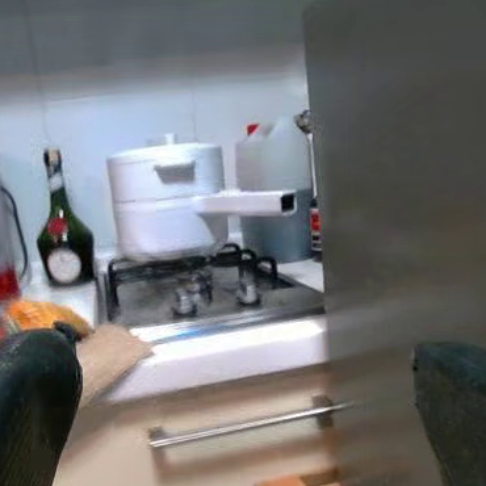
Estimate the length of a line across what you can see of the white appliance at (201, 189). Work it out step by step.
True span ≈ 16.7 cm
Endpoints: (195, 143), (211, 251)
Apparent span = √((211 - 195)² + (251 - 143)²) = 109 px
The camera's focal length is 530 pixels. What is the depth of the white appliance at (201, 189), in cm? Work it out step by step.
Distance from the camera = focal length × true span / apparent span = 530 × 16.7 / 109 = 81.2 cm
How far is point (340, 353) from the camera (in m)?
0.516
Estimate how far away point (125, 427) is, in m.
0.548
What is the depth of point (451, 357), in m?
0.089
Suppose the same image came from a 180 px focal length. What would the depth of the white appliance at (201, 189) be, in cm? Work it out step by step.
Distance from the camera = focal length × true span / apparent span = 180 × 16.7 / 109 = 27.6 cm
